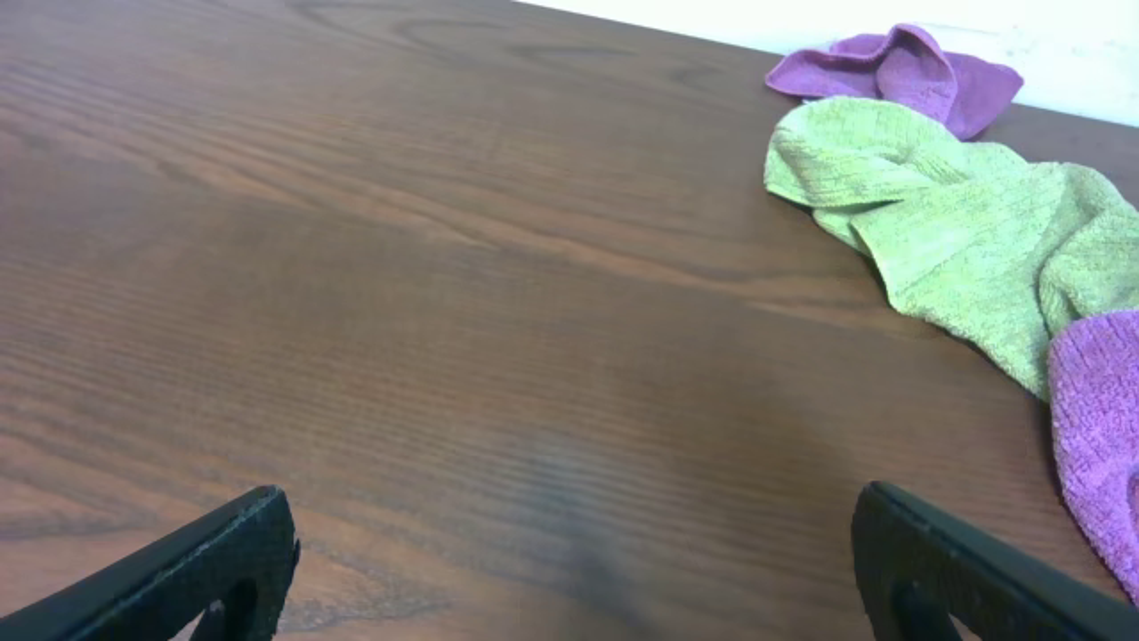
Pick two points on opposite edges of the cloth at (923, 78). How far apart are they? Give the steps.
Physical size ≈ 15.8 cm
Edge pixels: (811, 50), (1009, 100)
Size in pixels = √((1009 - 811)² + (100 - 50)²) = 204 px
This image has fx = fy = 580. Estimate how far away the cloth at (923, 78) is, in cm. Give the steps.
Distance = focal length × physical size / size in pixels = 580 × 15.8 / 204 = 44.9 cm
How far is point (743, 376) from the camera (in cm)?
28.2
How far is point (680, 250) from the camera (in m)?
0.338
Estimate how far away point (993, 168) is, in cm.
38.8
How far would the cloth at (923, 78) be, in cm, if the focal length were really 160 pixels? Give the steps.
Distance = focal length × physical size / size in pixels = 160 × 15.8 / 204 = 12.4 cm
